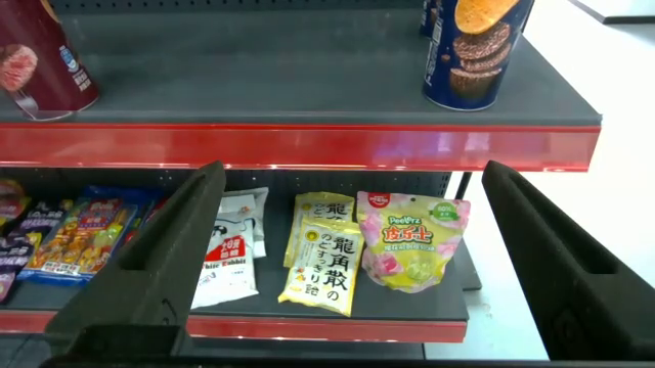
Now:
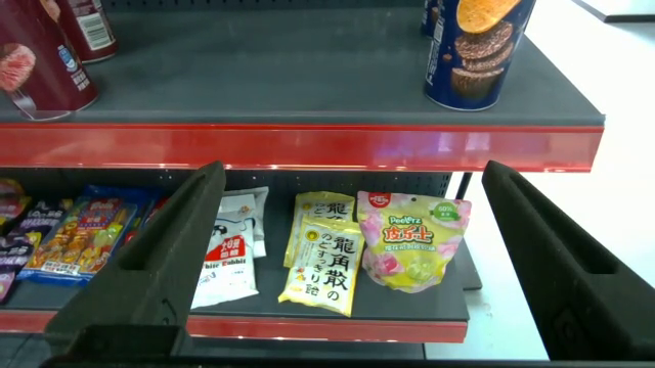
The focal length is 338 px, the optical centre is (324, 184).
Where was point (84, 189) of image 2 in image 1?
[84, 190]
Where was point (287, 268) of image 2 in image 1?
[286, 268]
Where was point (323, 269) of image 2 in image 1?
[323, 269]
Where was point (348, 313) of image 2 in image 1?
[348, 313]
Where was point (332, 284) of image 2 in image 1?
[331, 284]
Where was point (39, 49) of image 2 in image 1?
[41, 50]
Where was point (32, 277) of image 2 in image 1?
[32, 277]
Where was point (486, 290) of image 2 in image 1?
[486, 291]
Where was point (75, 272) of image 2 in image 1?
[75, 272]
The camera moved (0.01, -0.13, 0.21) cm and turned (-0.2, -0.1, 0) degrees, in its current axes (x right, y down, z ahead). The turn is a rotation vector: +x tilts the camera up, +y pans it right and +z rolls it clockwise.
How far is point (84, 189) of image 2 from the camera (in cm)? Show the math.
Match in image 1: (84, 190)
Lens distortion: small
Corrected for the turn = (84, 190) rotated by (0.2, 0.1, 0) degrees = (85, 189)
Shift in x = 85 - 84 = 1 px, too small to triangulate
Depth ≈ 78.0 cm
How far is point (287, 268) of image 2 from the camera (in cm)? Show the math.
Match in image 1: (286, 268)
Lens distortion: small
Corrected for the turn = (286, 268) rotated by (0.2, 0.1, 0) degrees = (287, 267)
Shift in y = 267 - 268 = -1 px, too small to triangulate
Depth ≈ 68.0 cm
